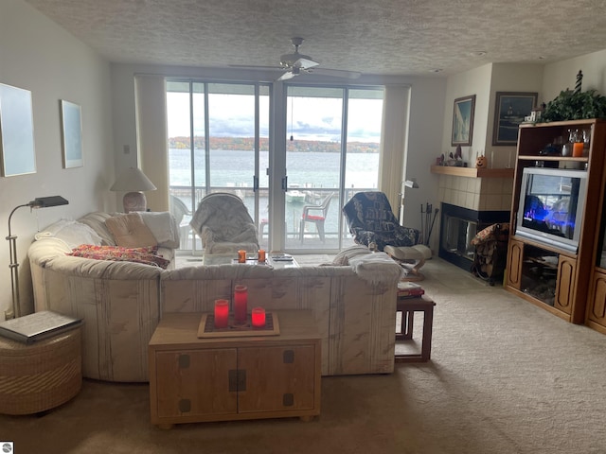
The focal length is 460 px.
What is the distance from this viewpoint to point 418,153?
251 inches

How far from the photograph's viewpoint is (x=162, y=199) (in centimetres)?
594

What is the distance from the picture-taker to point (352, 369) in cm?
291

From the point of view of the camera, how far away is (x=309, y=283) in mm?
2783

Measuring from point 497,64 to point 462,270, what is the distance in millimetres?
2452

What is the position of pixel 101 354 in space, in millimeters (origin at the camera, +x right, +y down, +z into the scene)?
(-1197, 758, 2709)

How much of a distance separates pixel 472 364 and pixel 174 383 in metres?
2.03

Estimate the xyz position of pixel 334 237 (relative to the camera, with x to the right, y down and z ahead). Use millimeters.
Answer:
(457, 157, 6559)

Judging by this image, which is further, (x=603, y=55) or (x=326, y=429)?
(x=603, y=55)

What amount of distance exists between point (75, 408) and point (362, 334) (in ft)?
5.55

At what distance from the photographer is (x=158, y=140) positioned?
19.1 ft

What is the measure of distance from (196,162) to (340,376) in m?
3.96

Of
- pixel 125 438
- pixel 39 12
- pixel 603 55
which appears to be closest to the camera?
pixel 125 438

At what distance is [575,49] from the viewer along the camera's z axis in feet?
14.2

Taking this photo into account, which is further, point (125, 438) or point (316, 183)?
point (316, 183)

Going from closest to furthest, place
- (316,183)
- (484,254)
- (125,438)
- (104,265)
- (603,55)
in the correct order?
(125,438) < (104,265) < (603,55) < (484,254) < (316,183)

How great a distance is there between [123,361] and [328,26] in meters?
2.91

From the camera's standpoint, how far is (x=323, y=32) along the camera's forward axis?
12.7 feet

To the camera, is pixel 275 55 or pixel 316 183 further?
pixel 316 183

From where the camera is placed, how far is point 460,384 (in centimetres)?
287

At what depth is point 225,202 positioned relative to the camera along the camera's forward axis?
5348 mm

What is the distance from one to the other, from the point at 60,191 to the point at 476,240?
420 centimetres

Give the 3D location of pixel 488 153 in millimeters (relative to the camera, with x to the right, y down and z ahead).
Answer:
(2169, -860, 5336)
